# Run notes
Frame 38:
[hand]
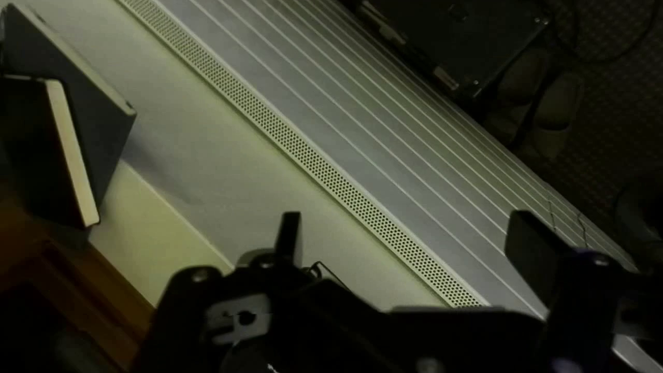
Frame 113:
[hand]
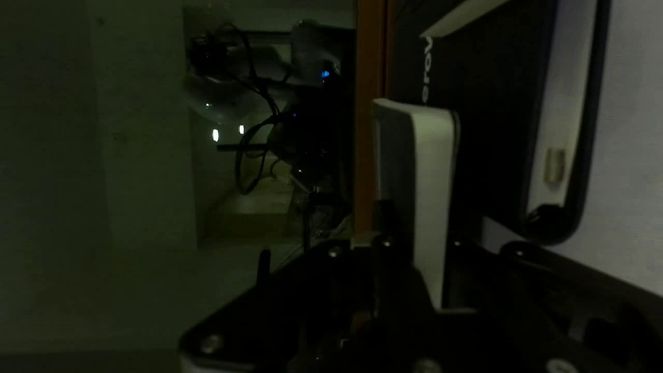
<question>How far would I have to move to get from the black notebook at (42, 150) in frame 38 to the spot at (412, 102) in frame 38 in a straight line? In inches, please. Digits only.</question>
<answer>27.8</answer>
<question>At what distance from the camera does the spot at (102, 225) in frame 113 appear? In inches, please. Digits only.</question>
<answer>148.0</answer>
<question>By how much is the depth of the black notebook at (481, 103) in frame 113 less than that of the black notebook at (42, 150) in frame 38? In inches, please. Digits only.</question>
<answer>8.3</answer>
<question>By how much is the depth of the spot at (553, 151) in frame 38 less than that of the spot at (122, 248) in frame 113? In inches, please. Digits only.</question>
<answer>110.9</answer>
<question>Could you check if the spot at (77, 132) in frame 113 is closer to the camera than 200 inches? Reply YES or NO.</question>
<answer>YES</answer>
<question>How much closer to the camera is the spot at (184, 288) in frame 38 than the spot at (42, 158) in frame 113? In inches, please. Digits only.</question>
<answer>118.7</answer>
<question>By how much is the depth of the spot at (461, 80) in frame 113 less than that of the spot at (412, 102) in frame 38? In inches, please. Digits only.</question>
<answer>28.2</answer>
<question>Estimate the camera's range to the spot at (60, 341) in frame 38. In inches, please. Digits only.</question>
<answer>16.6</answer>
